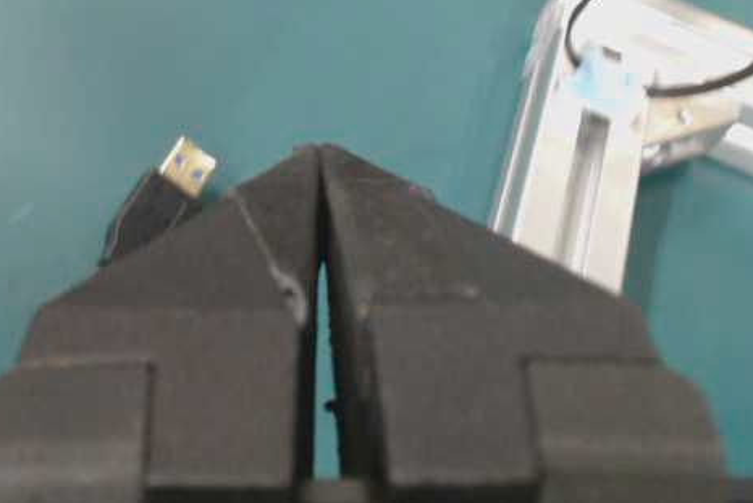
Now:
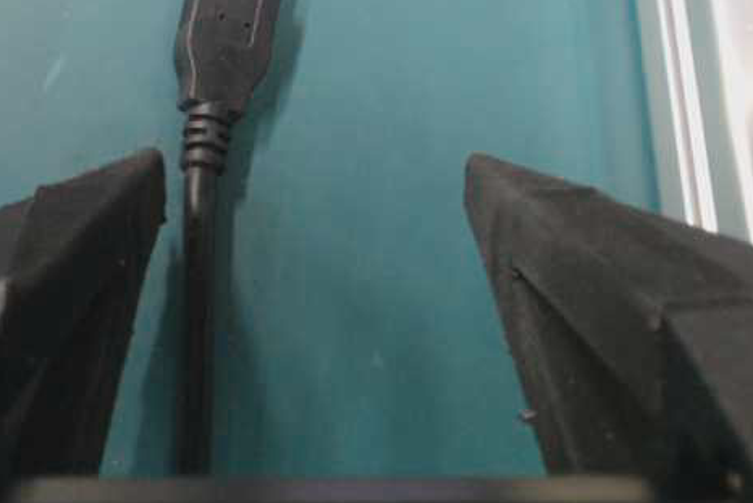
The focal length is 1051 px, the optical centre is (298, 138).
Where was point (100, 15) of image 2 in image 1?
[70, 184]
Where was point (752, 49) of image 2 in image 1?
hidden
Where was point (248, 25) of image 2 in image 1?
[166, 222]
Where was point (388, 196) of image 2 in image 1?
hidden
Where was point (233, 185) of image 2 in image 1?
hidden
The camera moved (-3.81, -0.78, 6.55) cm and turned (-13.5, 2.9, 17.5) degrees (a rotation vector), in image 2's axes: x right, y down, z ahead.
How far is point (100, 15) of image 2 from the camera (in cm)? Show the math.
In image 1: (70, 184)
Lens distortion: small
Corrected for the turn = (70, 184) rotated by (13.5, -2.9, -17.5) degrees = (-1, 14)
Shift in x = -1 - 100 = -101 px
Pixels from centre = -1 - 298 = -299 px
Depth = (focal length · move right - pixels from centre · move ahead) / shift = (1051 · (-3.81) - (-299) · 6.55) / (-101) = (-4004.31 - (-1958.45)) / (-101) = -2045.86 / (-101) = 20.3 cm
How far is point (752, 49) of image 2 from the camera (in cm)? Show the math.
In image 1: hidden, so can't triangulate
Depth by eye ≈ 18.1 cm
